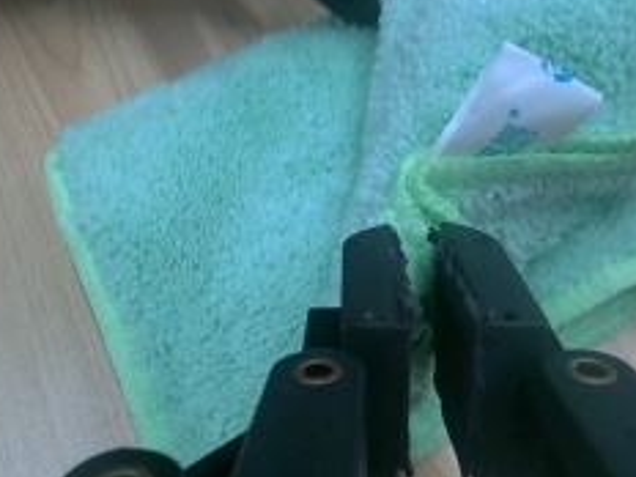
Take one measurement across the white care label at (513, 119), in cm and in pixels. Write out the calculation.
True size ≈ 1.6 cm
Opposite edges: (470, 92), (549, 142)
Apparent size = √((549 - 470)² + (142 - 92)²) = 93 px
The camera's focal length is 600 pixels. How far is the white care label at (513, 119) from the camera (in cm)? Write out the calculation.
Distance = focal length · true size / apparent size = 600 · 1.6 / 93 = 10.3 cm
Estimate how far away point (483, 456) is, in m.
0.076
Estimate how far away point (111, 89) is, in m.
0.197
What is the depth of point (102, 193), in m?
0.157
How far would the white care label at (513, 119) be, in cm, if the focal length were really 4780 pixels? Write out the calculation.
Distance = focal length · true size / apparent size = 4780 · 1.6 / 93 = 82.2 cm
